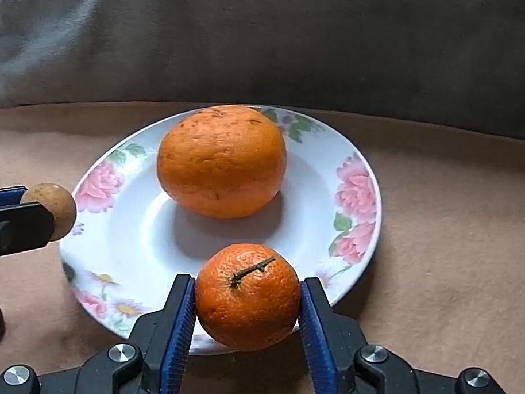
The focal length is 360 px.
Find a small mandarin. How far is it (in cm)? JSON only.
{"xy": [248, 297], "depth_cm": 10.3}
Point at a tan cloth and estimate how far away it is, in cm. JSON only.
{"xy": [471, 265], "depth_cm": 16.7}
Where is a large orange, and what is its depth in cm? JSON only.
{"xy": [222, 161], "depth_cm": 17.1}
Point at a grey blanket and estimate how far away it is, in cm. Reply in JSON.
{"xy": [298, 6], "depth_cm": 20.5}
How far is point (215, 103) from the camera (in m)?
0.275
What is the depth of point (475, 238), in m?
0.177
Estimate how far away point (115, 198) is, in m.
0.214
